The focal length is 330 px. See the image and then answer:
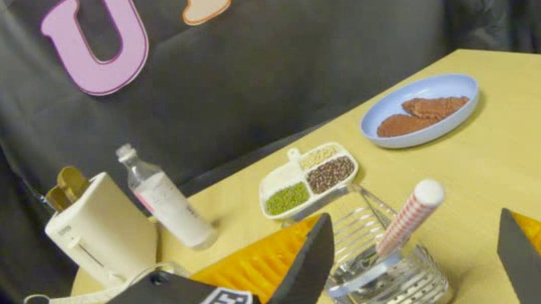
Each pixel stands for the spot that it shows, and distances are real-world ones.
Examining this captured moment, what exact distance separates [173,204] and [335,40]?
0.595 meters

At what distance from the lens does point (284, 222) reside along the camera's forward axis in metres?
0.446

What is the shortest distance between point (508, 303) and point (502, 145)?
22.9 cm

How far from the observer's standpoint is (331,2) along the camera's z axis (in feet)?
2.433

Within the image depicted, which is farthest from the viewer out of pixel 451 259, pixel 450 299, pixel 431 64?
pixel 431 64

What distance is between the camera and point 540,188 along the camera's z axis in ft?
0.772

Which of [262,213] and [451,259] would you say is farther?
[262,213]

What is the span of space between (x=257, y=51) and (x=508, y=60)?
1.894 ft

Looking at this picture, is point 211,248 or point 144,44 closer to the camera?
point 211,248

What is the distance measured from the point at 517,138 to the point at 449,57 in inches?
17.10

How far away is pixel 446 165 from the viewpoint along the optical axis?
359 mm

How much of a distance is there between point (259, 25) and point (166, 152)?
0.444m

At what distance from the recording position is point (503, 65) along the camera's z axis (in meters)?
0.466

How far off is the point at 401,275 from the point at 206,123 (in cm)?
73.0

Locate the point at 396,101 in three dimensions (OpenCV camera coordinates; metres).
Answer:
(0.224, -0.103, 0.552)

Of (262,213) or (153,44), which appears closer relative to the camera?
(262,213)

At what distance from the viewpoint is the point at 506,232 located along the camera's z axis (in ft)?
0.368

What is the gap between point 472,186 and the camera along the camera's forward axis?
11.88 inches

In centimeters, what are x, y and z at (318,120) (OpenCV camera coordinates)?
(12.6, -9.5, 86.5)

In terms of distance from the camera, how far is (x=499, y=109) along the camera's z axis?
375mm

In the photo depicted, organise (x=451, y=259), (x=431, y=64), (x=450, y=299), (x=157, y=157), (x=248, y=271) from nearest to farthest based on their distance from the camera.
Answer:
(x=248, y=271) < (x=450, y=299) < (x=451, y=259) < (x=431, y=64) < (x=157, y=157)

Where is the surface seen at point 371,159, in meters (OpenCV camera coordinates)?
(0.148, 0.013, 0.473)

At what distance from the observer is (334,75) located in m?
0.815
